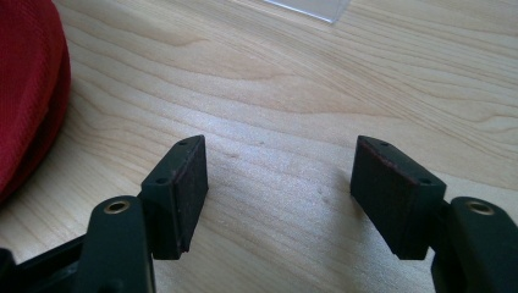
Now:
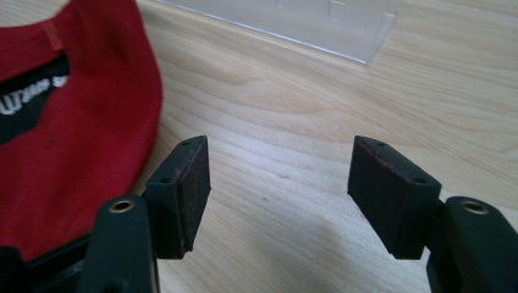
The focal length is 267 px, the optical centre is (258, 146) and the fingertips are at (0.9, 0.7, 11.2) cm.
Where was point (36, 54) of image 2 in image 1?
out of view
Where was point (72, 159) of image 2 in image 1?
out of view
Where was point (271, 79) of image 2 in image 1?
[221, 40]
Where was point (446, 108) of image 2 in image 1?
[420, 73]
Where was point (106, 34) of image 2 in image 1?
out of view
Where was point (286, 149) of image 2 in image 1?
[236, 122]
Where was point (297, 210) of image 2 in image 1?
[246, 196]
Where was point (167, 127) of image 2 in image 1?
[87, 97]
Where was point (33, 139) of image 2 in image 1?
out of view
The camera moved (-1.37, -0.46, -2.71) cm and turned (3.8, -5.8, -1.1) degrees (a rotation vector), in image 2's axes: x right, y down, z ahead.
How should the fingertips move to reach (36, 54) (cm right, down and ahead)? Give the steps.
Same point in image 1: out of view, so can't triangulate
Depth by eye ≈ 19.4 cm
Right of the camera ≈ -16.4 cm
Down from the camera ≈ -6.8 cm
From the fingertips = (right, down, depth) − fingertips = (-16.4, -6.8, 19.4) − (0.9, 0.7, 11.2) = (-17.3, -7.5, 8.2) cm
Would closing now pinch that exact spot? no
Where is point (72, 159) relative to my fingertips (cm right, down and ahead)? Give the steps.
Same point in image 1: out of view, so can't triangulate
Depth by eye ≈ 15.1 cm
Right of the camera = (x − centre x) × depth ÷ focal length = (72 − 258) × 15.1 ÷ 267 = -10.5 cm
Down from the camera = (y − centre y) × depth ÷ focal length = (159 − 146) × 15.1 ÷ 267 = 0.7 cm
From the fingertips = (right, down, depth) − fingertips = (-10.5, 0.7, 15.1) − (0.9, 0.7, 11.2) = (-11.4, 0.0, 3.9) cm
Would closing now pinch that exact spot? no
